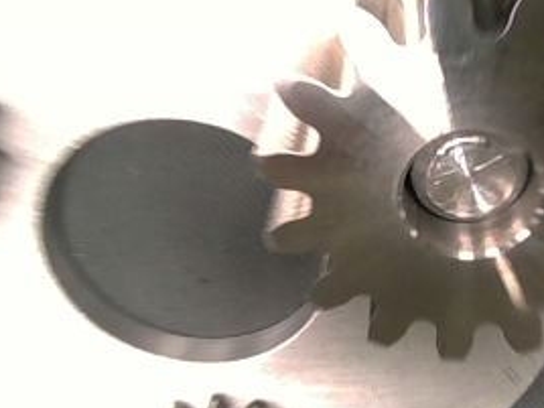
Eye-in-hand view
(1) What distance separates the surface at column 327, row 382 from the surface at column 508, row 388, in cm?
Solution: About 4 cm, straight-line.
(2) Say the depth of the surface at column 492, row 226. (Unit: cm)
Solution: Roughly 10 cm from the viewpoint.
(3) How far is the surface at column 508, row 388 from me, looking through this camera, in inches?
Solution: Around 6 in.
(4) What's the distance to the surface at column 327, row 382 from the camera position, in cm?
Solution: Estimated at 15 cm.
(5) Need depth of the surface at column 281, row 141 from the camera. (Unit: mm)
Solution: About 94 mm from the camera.
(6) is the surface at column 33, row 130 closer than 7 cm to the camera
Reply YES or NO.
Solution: NO.
